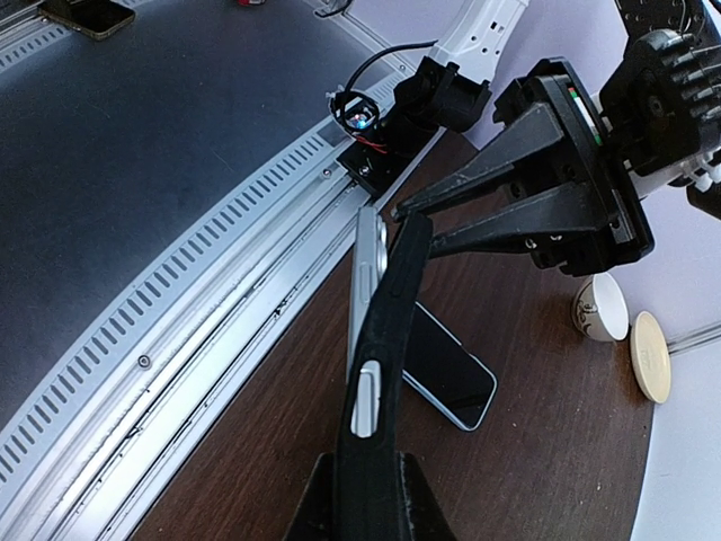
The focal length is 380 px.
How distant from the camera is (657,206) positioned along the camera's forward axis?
538 millimetres

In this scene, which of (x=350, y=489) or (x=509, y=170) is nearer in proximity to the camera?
(x=350, y=489)

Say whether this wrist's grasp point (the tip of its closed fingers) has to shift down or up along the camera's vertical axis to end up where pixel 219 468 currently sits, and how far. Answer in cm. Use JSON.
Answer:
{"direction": "down", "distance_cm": 10.5}

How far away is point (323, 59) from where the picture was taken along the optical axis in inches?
19.77

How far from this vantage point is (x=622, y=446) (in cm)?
51.2

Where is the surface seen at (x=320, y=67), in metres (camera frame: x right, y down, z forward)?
(-0.065, -0.286, 0.492)

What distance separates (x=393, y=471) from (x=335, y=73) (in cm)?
54.2

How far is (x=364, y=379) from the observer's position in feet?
0.263

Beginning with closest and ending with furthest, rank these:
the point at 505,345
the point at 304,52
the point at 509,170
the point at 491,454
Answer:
the point at 509,170
the point at 491,454
the point at 505,345
the point at 304,52

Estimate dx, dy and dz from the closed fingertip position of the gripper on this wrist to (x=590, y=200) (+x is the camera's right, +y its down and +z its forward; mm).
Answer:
(90, -82, 44)

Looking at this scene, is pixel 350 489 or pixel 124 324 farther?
pixel 124 324

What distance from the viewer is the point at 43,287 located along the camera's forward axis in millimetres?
238

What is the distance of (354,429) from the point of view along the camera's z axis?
0.070 m

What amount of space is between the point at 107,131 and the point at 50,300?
18.1cm

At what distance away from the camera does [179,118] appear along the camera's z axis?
0.358 metres

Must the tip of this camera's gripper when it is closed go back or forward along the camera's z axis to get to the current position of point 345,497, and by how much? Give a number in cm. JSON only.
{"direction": "back", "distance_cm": 3.3}

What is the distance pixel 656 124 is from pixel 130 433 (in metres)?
0.352

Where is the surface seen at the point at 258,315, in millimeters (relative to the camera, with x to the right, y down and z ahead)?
(-95, 42, 327)

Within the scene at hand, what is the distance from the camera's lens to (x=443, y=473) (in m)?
0.349

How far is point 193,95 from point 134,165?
11.7 centimetres

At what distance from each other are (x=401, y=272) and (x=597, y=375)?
1.942 ft

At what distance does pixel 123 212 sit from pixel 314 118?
255 mm

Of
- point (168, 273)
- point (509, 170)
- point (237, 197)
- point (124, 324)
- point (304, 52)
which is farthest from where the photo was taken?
point (304, 52)

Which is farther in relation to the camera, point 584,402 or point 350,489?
point 584,402

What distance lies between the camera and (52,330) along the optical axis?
23.2 centimetres

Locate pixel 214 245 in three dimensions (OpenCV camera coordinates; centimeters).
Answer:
(-13.8, -2.1, 33.0)

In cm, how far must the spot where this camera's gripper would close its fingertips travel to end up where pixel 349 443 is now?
3.3
